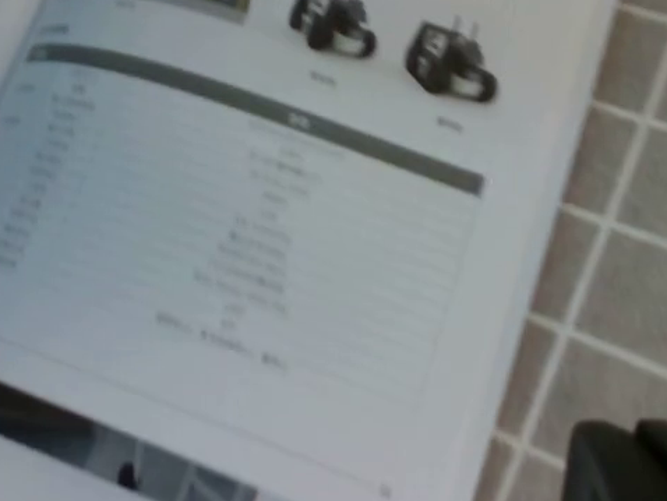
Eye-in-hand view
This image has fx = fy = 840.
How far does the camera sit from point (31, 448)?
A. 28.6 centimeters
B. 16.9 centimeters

A

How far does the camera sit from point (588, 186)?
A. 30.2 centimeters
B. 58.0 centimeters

A

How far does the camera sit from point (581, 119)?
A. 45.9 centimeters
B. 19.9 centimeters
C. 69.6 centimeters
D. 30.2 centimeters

D

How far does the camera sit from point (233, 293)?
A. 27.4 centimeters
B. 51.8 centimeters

A

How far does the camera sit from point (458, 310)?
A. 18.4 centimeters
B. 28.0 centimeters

B

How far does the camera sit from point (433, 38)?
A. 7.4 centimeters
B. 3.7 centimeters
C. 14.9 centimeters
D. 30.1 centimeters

D

